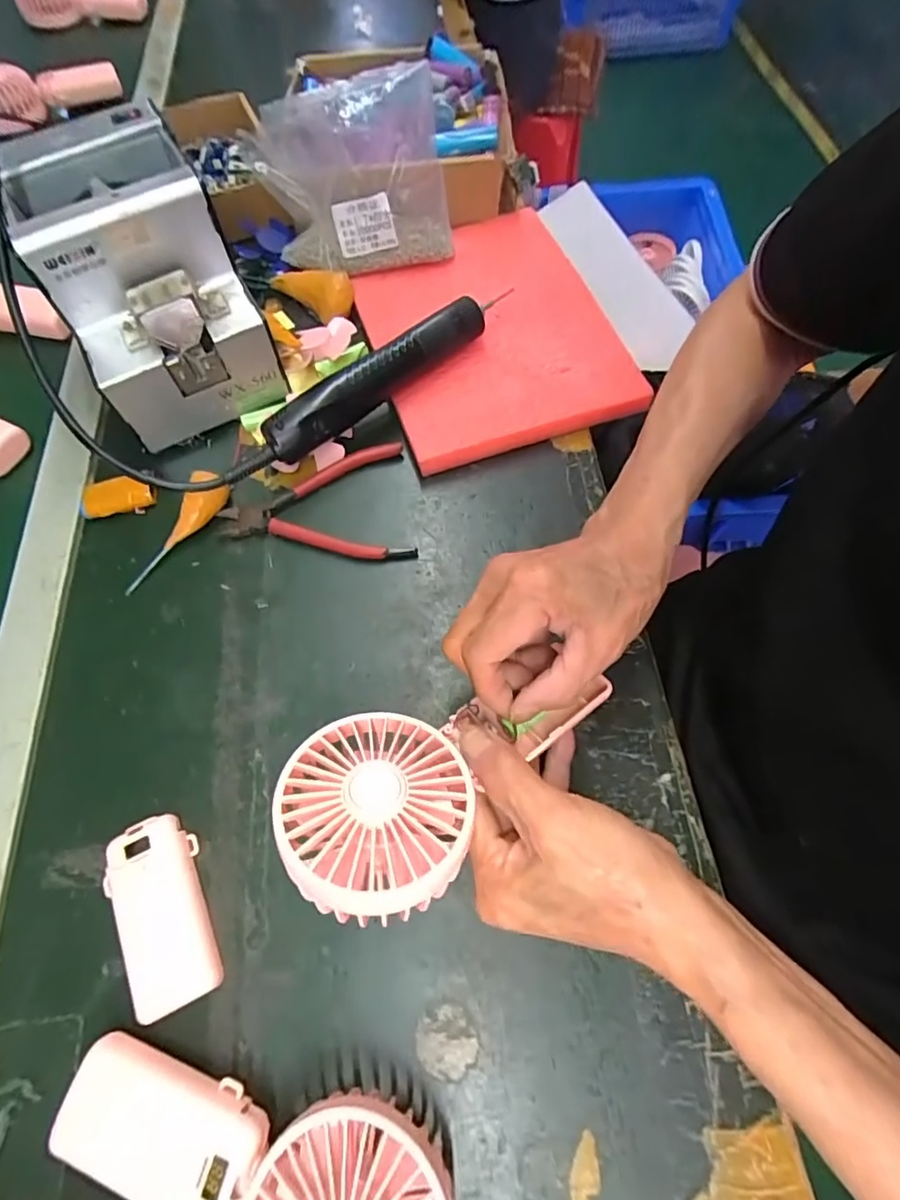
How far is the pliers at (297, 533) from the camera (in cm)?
41.4
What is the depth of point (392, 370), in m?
0.418
